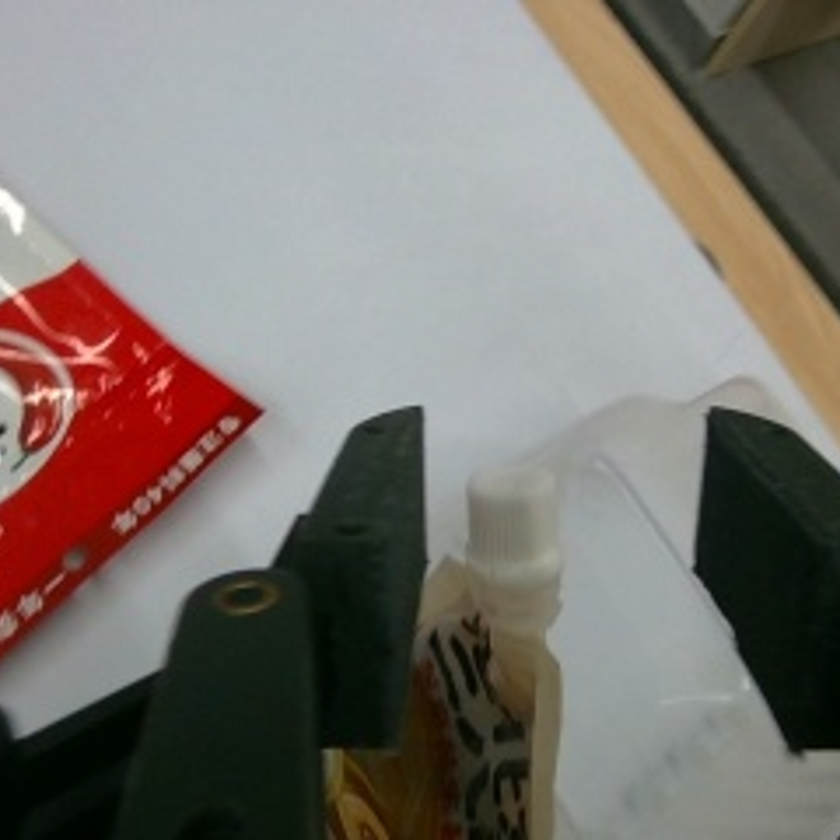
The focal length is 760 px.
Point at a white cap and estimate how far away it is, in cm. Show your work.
Location: (512, 558)
Edge pixels: (512, 467), (512, 631)
Size in the image = 631 - 467 = 164 px
Physical size ≈ 3.1 cm
Depth = focal length * physical size / size in the image = 760 * 3.1 / 164 = 14.4 cm
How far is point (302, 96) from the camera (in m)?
0.37
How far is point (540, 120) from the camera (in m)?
0.42
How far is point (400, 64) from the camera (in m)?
0.40
